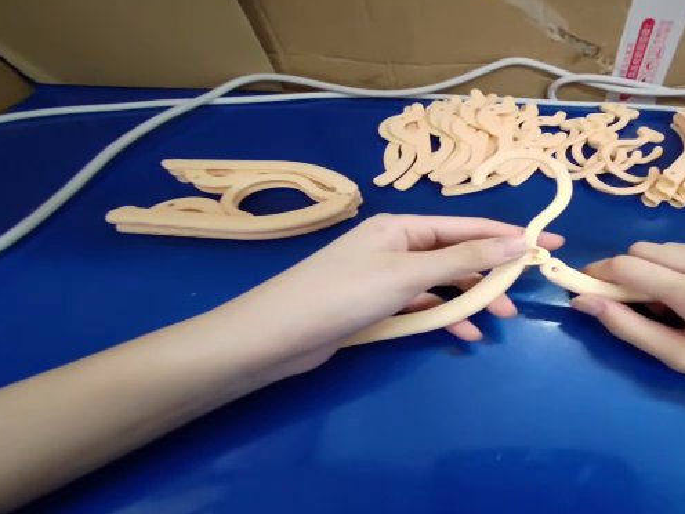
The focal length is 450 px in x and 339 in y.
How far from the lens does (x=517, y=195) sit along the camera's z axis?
274 mm

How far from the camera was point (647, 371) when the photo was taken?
0.17 m

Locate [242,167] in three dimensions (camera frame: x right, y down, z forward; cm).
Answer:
(-5.9, -7.8, 32.8)

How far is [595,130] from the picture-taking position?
0.28 metres

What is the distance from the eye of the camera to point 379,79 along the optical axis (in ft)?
1.25

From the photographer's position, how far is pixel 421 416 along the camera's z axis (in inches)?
7.97

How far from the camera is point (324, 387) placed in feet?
0.72

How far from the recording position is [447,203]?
283mm

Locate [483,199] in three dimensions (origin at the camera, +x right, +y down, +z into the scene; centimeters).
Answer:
(8.8, -4.9, 27.9)

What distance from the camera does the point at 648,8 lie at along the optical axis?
249 mm

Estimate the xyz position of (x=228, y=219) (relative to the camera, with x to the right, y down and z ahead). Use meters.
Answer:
(-0.059, -0.029, 0.297)

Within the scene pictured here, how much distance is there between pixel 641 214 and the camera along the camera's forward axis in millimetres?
259
